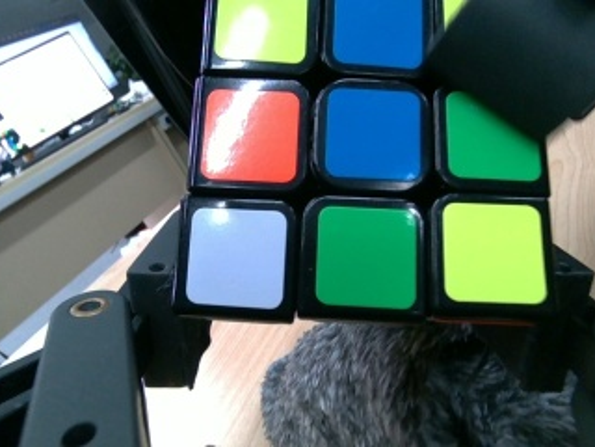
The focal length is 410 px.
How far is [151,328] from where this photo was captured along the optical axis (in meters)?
0.078

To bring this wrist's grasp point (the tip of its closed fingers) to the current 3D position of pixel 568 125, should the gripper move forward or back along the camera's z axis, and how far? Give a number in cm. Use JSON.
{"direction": "forward", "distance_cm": 21.1}

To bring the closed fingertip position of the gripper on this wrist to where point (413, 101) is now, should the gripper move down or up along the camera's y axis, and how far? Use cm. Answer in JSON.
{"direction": "up", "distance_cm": 2.3}

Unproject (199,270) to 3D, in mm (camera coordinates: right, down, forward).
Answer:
(-17, 8, 68)

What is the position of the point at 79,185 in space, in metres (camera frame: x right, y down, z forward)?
(-0.858, -0.150, 1.573)

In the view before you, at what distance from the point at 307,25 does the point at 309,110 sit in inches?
0.60

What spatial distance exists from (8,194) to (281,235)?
1.602 m

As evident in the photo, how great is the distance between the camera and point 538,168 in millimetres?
69

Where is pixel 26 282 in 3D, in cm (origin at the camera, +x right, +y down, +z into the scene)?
(-93.6, 20.3, 138.0)

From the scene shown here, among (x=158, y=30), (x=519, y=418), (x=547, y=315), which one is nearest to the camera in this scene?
(x=547, y=315)

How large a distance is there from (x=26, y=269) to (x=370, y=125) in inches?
64.19

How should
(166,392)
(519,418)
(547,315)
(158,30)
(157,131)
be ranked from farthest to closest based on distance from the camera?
(157,131), (158,30), (166,392), (519,418), (547,315)

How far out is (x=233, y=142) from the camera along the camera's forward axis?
7.0cm

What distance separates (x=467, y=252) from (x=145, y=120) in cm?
191.6

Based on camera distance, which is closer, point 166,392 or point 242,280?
point 242,280

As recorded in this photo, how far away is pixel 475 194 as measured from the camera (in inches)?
2.71

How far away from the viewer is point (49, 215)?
1.469m

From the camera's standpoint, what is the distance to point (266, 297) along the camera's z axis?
67mm

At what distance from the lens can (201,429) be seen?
22.9 centimetres

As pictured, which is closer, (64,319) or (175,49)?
(64,319)

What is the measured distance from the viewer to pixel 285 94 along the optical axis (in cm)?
7.0

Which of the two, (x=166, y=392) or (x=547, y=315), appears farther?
(x=166, y=392)

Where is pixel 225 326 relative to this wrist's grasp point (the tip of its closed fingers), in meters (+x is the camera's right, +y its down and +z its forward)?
(-0.063, 0.075, 0.189)

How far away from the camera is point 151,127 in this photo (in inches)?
71.18

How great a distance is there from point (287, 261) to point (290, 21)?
0.042 meters

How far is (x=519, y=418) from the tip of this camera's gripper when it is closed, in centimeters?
7.7
